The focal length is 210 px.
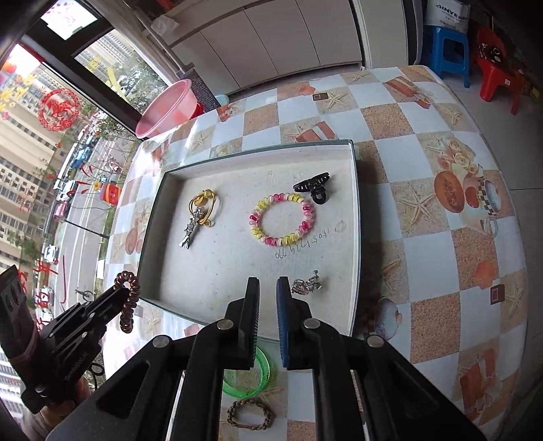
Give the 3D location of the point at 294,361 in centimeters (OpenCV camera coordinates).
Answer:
(1.0, 4.7, 6.4)

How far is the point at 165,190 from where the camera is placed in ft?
1.038

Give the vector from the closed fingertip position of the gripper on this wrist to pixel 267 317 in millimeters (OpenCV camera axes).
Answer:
(1, 55, 81)

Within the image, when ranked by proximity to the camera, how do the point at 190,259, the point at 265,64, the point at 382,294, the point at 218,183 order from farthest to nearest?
the point at 265,64
the point at 218,183
the point at 190,259
the point at 382,294

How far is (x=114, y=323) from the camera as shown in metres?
0.302

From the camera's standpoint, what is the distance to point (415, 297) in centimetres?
16.0

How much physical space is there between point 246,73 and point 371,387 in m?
1.535

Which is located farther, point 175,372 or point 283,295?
point 283,295

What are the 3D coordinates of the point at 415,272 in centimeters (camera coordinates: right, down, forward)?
(14.9, 4.1, 16.7)

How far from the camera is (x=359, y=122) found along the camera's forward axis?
0.794 feet

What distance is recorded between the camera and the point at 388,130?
220 millimetres

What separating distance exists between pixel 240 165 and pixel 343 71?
1304 millimetres

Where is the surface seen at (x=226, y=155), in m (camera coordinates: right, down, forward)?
(-0.053, -0.102, 0.266)

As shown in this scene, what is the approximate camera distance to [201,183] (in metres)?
0.314

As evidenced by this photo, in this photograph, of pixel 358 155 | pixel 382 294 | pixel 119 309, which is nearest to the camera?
pixel 119 309

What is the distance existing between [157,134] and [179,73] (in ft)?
1.838

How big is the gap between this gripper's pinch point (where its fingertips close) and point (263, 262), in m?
0.101

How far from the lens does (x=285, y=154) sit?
249mm

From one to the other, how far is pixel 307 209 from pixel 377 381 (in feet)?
0.630

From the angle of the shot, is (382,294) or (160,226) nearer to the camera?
(382,294)

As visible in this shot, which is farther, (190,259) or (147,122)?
(147,122)

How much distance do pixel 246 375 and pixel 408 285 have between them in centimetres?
20.1

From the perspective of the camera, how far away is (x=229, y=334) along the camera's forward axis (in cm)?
7.2

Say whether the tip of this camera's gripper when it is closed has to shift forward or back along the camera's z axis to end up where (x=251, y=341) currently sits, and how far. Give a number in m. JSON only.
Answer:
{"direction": "back", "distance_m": 0.059}

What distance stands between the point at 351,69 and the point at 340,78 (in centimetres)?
112.6

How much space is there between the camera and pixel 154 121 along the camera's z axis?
95.8 cm

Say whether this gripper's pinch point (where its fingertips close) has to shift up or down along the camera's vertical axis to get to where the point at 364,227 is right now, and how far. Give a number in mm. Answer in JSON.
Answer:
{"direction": "up", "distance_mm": 41}
